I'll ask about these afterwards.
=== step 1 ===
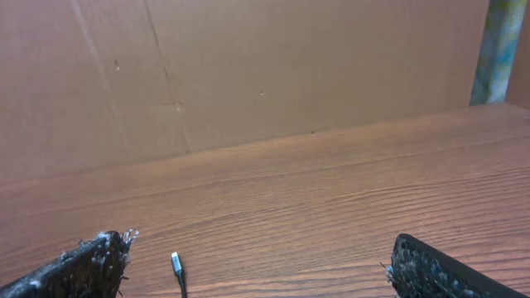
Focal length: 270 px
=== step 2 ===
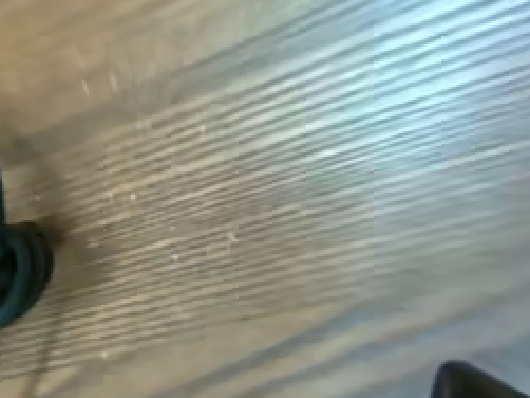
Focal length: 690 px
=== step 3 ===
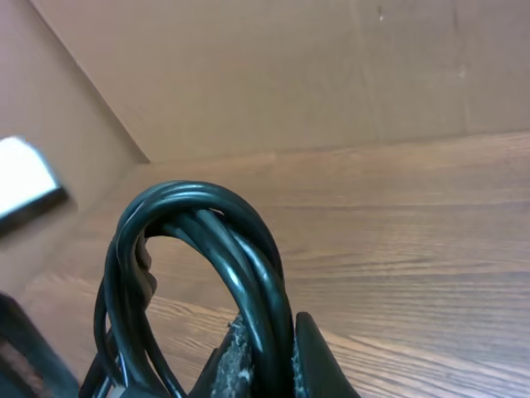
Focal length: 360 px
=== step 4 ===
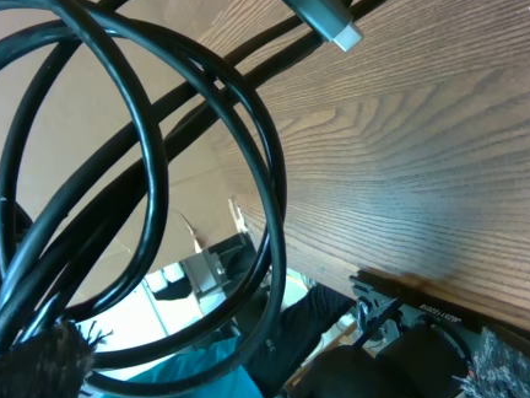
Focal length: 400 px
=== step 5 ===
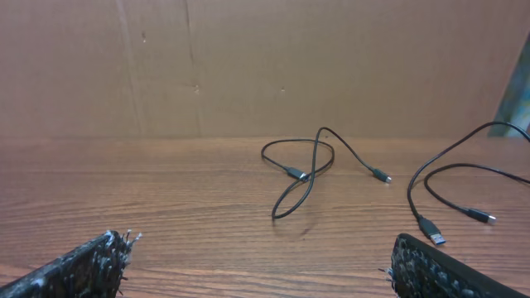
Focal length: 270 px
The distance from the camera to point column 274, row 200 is 16.5 inches.
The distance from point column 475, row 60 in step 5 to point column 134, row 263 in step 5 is 27.8 inches.
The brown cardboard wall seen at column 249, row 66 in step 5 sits 22.6 inches from the camera.
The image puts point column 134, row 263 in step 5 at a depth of 12.4 inches.
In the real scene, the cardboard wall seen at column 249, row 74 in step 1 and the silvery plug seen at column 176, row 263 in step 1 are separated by 15.8 inches, point to point.
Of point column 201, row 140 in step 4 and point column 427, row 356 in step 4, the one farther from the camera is point column 201, row 140 in step 4.
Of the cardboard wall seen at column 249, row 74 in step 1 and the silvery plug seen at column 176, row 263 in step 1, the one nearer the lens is the silvery plug.
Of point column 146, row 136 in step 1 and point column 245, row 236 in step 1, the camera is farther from point column 146, row 136 in step 1.
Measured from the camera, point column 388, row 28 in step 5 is 20.8 inches away.
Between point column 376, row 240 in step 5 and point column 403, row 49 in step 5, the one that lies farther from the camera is point column 403, row 49 in step 5.
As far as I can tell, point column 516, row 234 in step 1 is 11.6 inches from the camera.
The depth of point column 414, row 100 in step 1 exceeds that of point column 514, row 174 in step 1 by 9.2 inches.
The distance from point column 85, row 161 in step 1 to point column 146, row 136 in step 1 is 6.8 inches.
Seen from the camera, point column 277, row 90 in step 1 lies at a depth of 23.5 inches.
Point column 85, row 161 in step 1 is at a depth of 25.7 inches.
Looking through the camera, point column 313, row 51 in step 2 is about 8.8 inches away.
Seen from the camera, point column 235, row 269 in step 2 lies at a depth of 9.4 inches.
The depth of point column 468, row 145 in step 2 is 8.5 inches.
